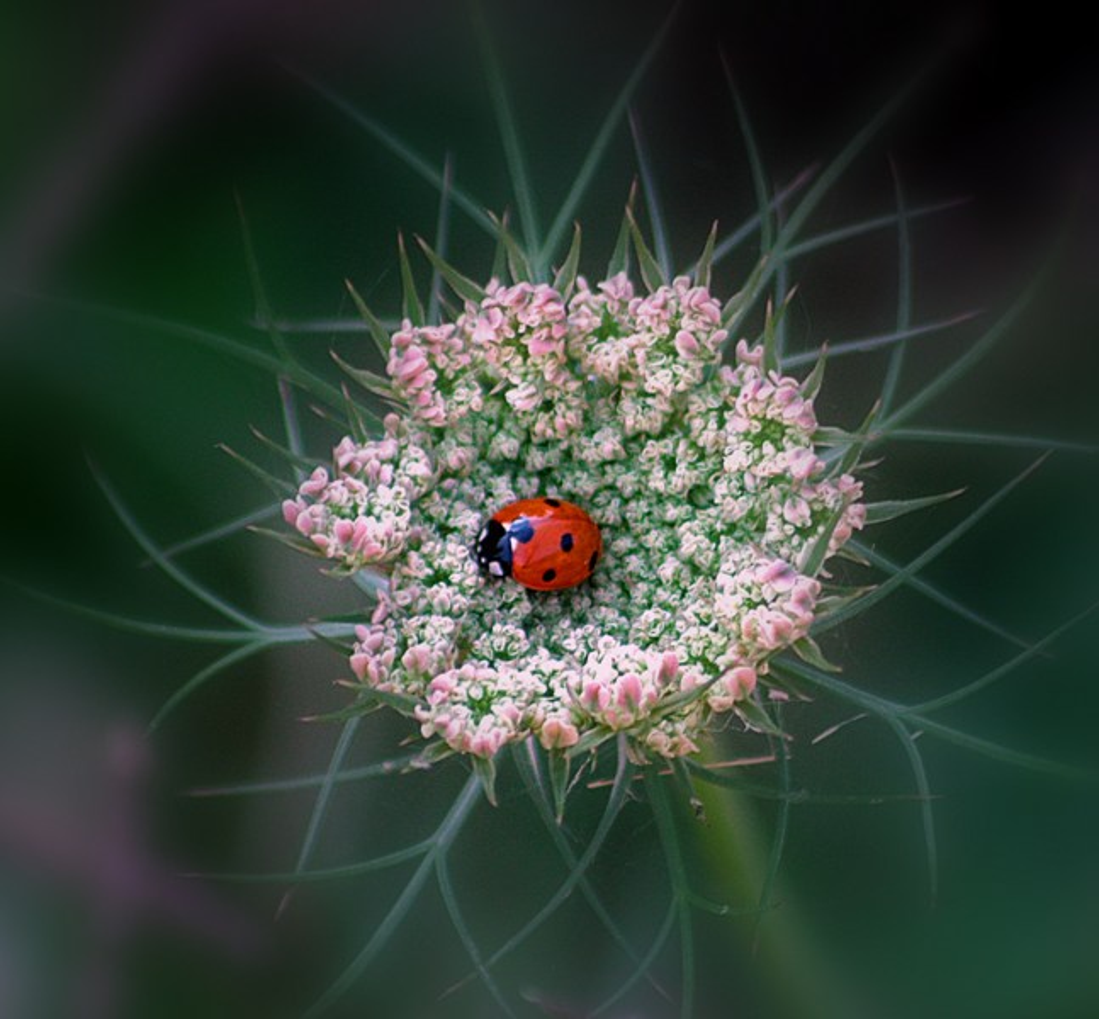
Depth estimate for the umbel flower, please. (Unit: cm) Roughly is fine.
12

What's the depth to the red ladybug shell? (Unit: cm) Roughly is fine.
11

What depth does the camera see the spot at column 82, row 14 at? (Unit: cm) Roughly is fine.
15

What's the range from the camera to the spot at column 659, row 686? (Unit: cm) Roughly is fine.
11

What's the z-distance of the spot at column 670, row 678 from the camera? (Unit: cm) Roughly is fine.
11

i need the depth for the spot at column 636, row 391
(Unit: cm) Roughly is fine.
12

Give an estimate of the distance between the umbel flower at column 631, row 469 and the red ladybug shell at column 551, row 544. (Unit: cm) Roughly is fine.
1

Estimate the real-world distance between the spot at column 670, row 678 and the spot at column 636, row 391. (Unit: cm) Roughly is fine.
2

